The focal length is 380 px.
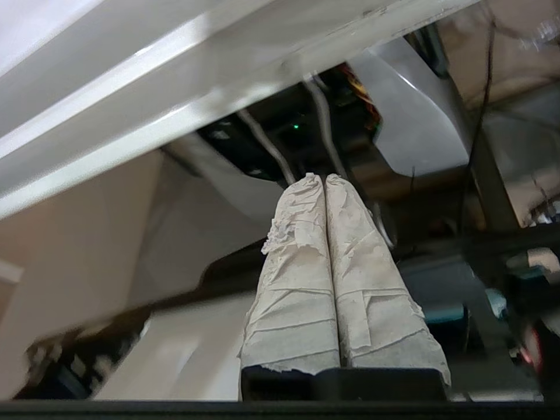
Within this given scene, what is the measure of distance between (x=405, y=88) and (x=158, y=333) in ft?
1.76

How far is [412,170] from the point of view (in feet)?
2.63

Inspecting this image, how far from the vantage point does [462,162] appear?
0.77m

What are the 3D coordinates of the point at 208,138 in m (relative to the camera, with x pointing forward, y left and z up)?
(0.803, 0.150, 0.152)

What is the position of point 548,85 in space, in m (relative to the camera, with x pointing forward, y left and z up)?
(0.893, -0.659, 0.305)

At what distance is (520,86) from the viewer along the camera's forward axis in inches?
35.64

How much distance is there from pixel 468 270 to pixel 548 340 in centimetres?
7.3

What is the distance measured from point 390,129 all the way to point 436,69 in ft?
0.43

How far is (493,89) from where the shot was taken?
91.3cm

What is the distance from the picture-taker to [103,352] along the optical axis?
543mm

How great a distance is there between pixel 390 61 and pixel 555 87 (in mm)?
584

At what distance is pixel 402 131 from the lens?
2.349 feet

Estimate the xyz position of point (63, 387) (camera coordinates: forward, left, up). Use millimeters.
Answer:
(557, 317, -260)

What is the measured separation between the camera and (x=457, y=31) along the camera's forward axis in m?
0.80

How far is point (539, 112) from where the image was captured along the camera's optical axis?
93.8 cm

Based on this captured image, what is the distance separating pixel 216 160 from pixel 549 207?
1137mm

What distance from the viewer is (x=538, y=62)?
85.1 centimetres
